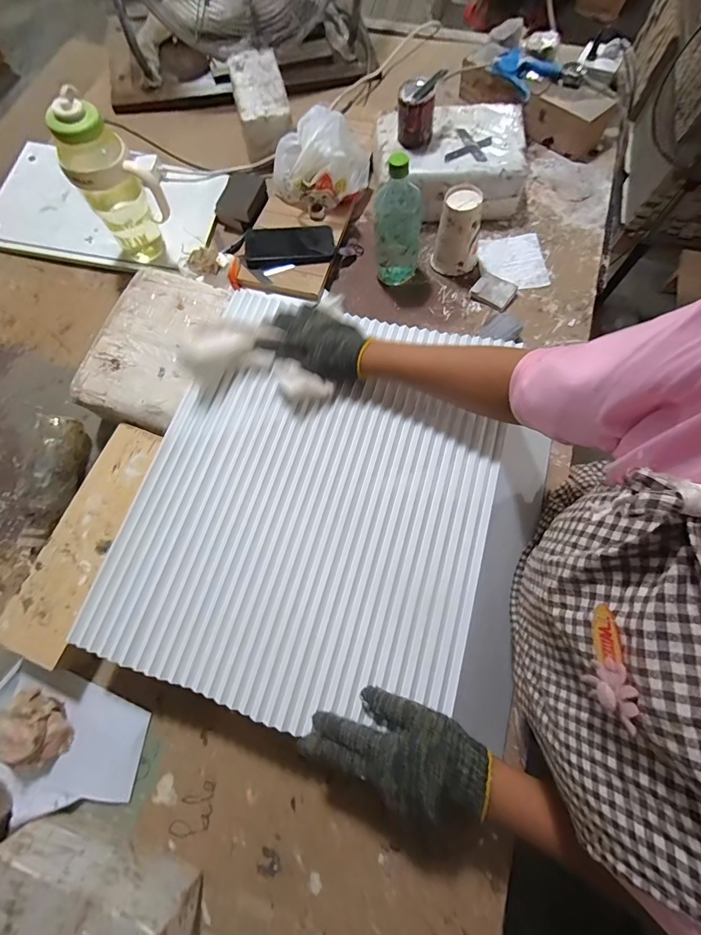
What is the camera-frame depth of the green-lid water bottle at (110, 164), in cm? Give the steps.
Edge pixels: (50, 103), (163, 253)
Physical span across the view ≈ 31.9 cm
Span in the image = √((163 - 50)² + (253 - 103)²) = 188 px
Focal length ≈ 380 px
Distance = focal length · physical span / span in the image = 380 · 31.9 / 188 = 64.5 cm
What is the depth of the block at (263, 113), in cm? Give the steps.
Edge pixels: (247, 49), (272, 155)
Physical span across the view ≈ 23.9 cm
Span in the image = √((272 - 247)² + (155 - 49)²) = 109 px
Distance = focal length · physical span / span in the image = 380 · 23.9 / 109 = 83.3 cm
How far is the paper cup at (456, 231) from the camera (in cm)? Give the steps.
Edge pixels: (470, 184), (449, 277)
Physical span across the view ≈ 17.0 cm
Span in the image = √((470 - 449)² + (277 - 184)²) = 95 px
Distance = focal length · physical span / span in the image = 380 · 17.0 / 95 = 68.0 cm
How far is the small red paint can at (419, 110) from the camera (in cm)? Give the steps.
Edge pixels: (420, 76), (413, 151)
Physical span across the view ≈ 13.6 cm
Span in the image = √((420 - 413)² + (151 - 76)²) = 75 px
Distance = focal length · physical span / span in the image = 380 · 13.6 / 75 = 68.9 cm
